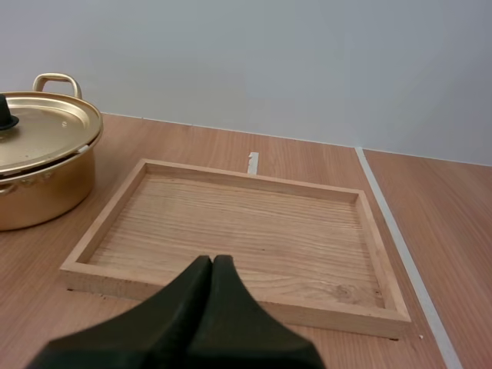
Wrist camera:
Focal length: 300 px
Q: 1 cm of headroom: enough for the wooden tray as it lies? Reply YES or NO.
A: NO.
